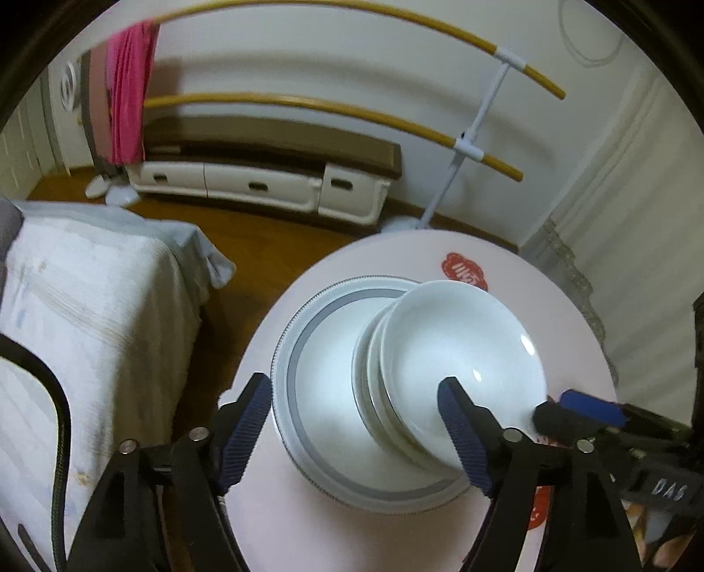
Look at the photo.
For this image, determine the depth of the round pink table at [317, 529]. I need it in inches. Roughly is fine. Tell me briefly. If something is missing from the image, reply "not visible". Roughly 8 inches from the viewpoint.
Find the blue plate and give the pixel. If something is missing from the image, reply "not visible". not visible
What's the z-distance of the low white cabinet at [264, 179] from the camera (inches)? Roughly is fine. Answer in a sentence. If something is missing from the image, reply "not visible". I'd estimate 45 inches.
From where this photo was taken, how far away is the wide grey-rimmed plate at [308, 365] (inches)? Roughly is fine. Tell me briefly. If something is missing from the image, reply "not visible". About 10 inches from the camera.
